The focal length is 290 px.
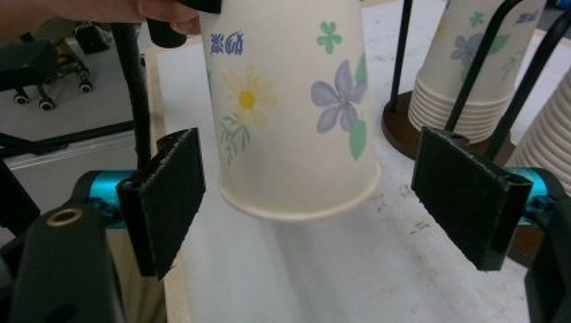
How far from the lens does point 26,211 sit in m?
0.456

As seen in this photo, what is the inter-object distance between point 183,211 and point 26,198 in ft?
1.688

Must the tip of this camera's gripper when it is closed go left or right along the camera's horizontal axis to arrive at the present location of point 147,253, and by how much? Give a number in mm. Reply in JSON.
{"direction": "left", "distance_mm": 44}

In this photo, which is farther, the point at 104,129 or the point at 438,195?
the point at 104,129

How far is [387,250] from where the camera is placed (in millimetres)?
193

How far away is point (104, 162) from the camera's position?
1254 millimetres

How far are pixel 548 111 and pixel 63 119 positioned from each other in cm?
193.5

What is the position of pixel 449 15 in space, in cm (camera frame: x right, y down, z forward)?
(11.4, -10.2, 20.2)

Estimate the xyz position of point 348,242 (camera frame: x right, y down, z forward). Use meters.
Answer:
(0.043, 0.056, 0.199)

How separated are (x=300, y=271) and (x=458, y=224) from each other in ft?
0.400

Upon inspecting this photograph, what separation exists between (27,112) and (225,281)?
2.054 metres

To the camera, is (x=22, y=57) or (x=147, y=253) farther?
(x=22, y=57)

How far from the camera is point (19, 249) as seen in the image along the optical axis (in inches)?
2.53

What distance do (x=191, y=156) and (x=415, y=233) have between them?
16.4cm

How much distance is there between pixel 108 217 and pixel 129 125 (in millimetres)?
1534

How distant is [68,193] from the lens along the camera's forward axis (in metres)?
1.136

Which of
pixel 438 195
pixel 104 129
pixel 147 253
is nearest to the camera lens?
pixel 147 253

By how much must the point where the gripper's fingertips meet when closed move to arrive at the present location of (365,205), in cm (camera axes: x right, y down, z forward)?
(5.2, 2.7, 10.8)

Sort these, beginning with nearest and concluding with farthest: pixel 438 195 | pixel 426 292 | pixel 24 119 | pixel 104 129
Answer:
pixel 438 195
pixel 426 292
pixel 104 129
pixel 24 119

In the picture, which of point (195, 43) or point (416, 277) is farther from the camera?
point (195, 43)

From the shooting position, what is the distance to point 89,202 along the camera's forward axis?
79mm

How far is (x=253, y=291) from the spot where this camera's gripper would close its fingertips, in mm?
105

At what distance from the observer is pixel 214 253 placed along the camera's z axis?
0.201m

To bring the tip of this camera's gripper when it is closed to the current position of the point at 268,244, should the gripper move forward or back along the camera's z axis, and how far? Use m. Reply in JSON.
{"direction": "forward", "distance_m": 0.091}

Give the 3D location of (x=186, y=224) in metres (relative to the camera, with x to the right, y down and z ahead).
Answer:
(-0.032, 0.021, 0.096)

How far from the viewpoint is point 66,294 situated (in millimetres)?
48

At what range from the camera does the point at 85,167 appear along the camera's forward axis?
1.237 m
